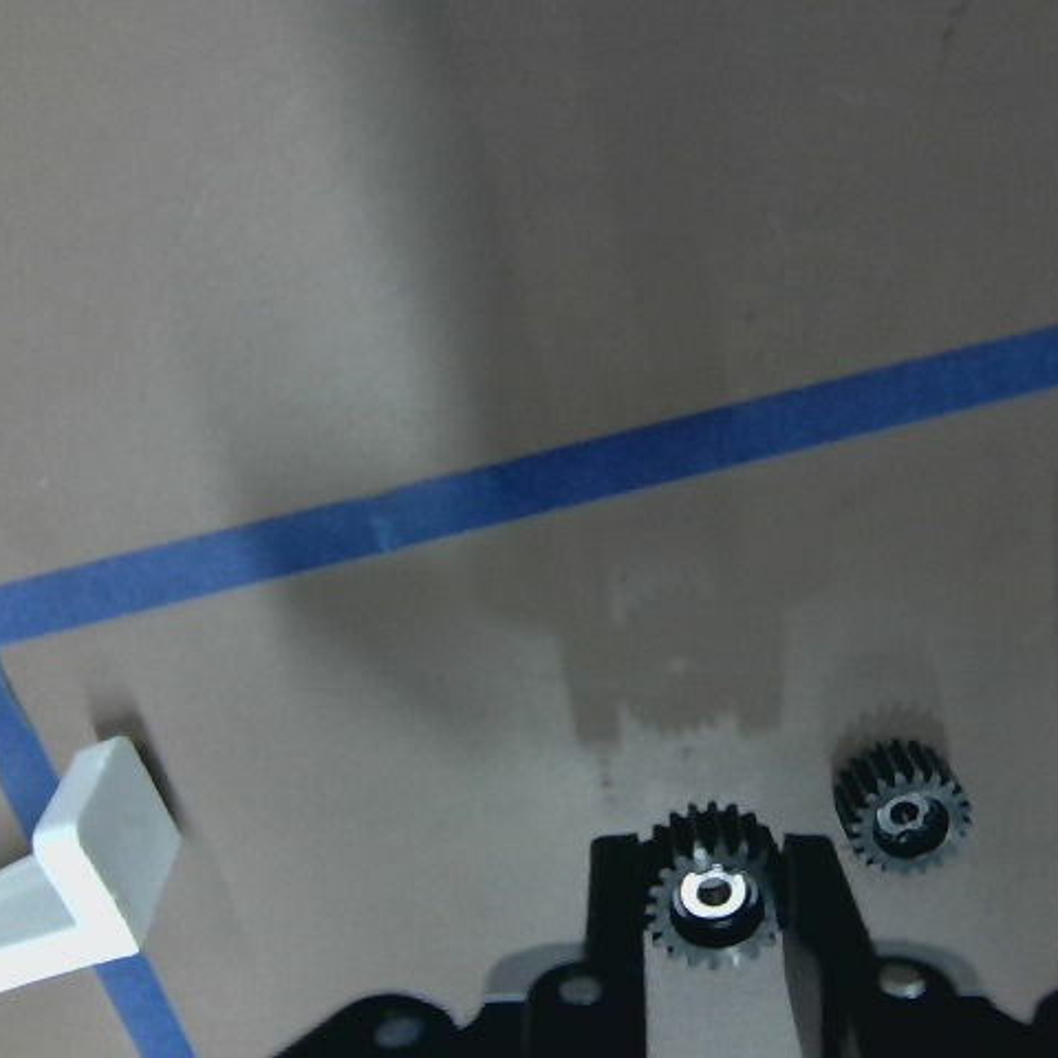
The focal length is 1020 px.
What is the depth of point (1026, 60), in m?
0.15
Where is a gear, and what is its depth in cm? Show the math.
Pixel: (902, 805)
Endpoints: (873, 748), (931, 865)
Size in the image = √((931 − 873)² + (865 − 748)²) = 131 px
Actual size ≈ 2.2 cm
Depth = focal length × actual size / size in the image = 1020 × 2.2 / 131 = 17.1 cm
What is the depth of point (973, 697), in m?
0.18
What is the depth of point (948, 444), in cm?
16.5
